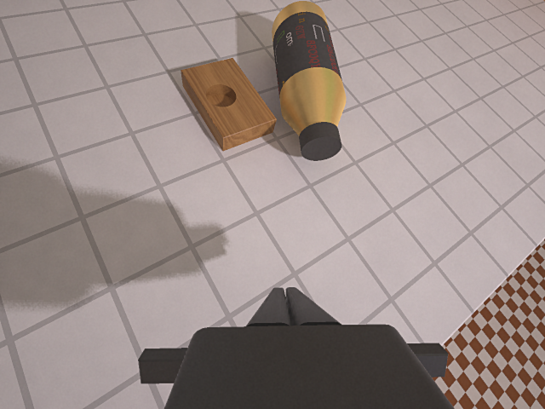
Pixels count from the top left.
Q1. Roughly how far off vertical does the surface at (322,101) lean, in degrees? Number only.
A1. 64

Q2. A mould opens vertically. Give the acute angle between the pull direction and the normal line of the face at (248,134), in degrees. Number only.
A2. 89

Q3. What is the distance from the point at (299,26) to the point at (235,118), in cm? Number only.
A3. 9.2

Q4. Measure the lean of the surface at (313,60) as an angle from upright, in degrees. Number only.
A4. 78

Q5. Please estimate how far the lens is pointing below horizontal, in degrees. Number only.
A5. 63

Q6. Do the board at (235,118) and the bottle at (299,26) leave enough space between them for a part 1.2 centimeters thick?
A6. no

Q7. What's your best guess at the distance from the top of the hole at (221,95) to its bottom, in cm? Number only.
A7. 1.1

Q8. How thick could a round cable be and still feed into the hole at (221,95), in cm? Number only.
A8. 2.4

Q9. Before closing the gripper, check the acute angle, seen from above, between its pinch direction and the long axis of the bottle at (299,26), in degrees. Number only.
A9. 86

